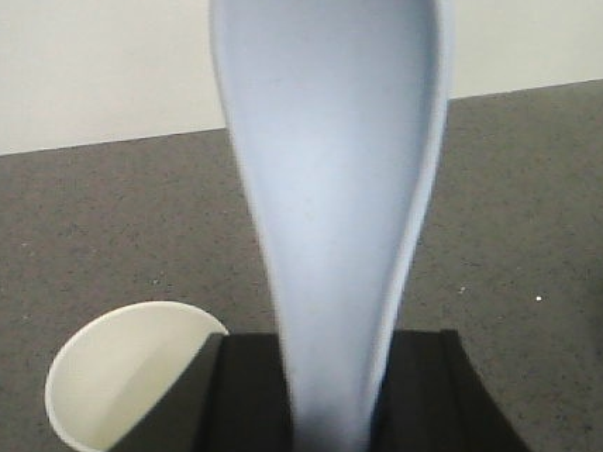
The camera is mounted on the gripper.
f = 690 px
Q: I'd like the distance from the camera to point (124,109). Answer in cm. Round it.
A: about 68cm
Q: distance camera point (145,221)
Answer in cm. Round it.
A: about 61cm
Q: From the viewpoint of this shot, is point (297,403) under 4cm away? (yes/no)
A: no
Q: Tell me the distance between point (145,221) and point (113,307). Answer in cm. Round it.
A: about 10cm
Q: distance camera point (0,237)
Answer in cm. Round it.
A: about 60cm
